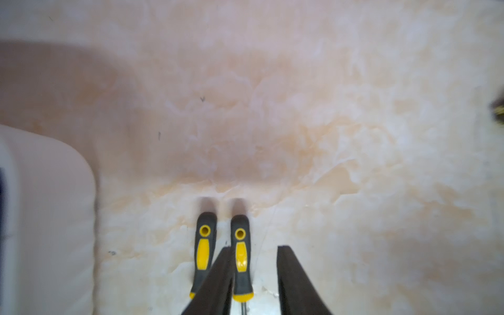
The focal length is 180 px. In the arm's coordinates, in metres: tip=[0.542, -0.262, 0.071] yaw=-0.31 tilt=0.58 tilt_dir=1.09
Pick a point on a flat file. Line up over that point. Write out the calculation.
Flat file: at (240, 256)
Spot straight below the gripper: (248, 230)
Gap right in the picture ≈ -0.006 m
Gap up in the picture ≈ -0.018 m
Picture right, in the arm's axes = (cos(yaw), sin(yaw)) = (cos(-0.31), sin(-0.31)) = (0.952, -0.305)
Picture up, in the arm's axes = (-sin(yaw), cos(yaw)) = (0.305, 0.952)
Move = gap right · picture right + gap up · picture up = -0.006 · (0.952, -0.305) + (-0.018) · (0.305, 0.952) = (-0.011, -0.015) m
Target = tip + move = (0.542, -0.262) + (-0.011, -0.015) = (0.531, -0.277) m
Length of the move = √((-0.011)² + (-0.015)²) = 0.019 m
Lined up before moving (within 0.02 m)? 0.019 < 0.02, so yes
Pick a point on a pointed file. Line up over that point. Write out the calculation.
Pointed file: at (204, 251)
Spot straight below the gripper: (248, 230)
Gap right in the picture ≈ -0.033 m
Gap up in the picture ≈ -0.014 m
Picture right, in the arm's axes = (cos(yaw), sin(yaw)) = (cos(-0.31), sin(-0.31)) = (0.952, -0.305)
Picture up, in the arm's axes = (-sin(yaw), cos(yaw)) = (0.305, 0.952)
Move = gap right · picture right + gap up · picture up = -0.033 · (0.952, -0.305) + (-0.014) · (0.305, 0.952) = (-0.036, -0.003) m
Target = tip + move = (0.542, -0.262) + (-0.036, -0.003) = (0.506, -0.265) m
Length of the move = √((-0.036)² + (-0.003)²) = 0.036 m
Lined up before moving (within 0.02 m)? 0.036 ≥ 0.02, so no
